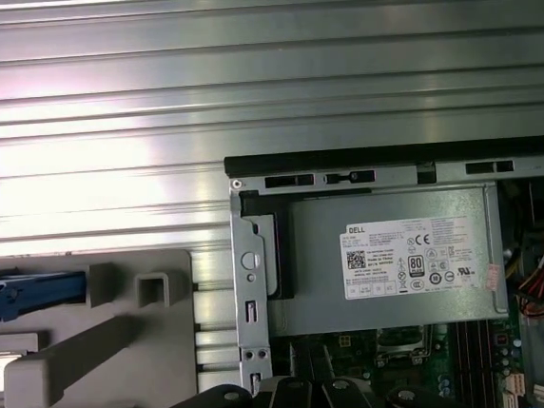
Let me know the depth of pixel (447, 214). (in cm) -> approximately 21.2cm
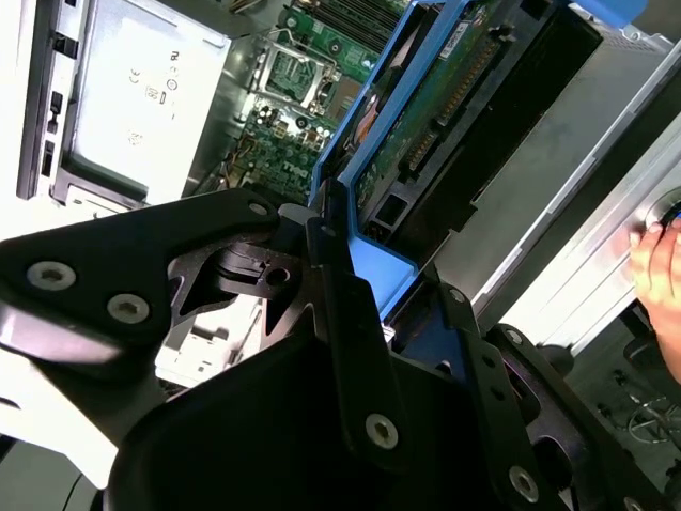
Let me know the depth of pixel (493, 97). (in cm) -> approximately 11.9cm
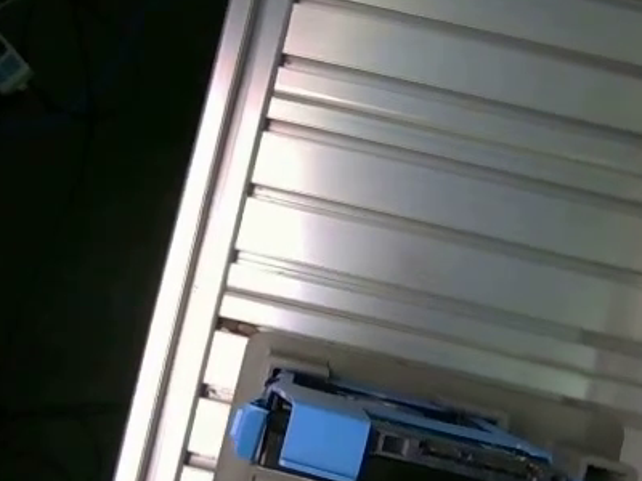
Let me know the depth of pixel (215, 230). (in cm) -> approximately 36.9cm
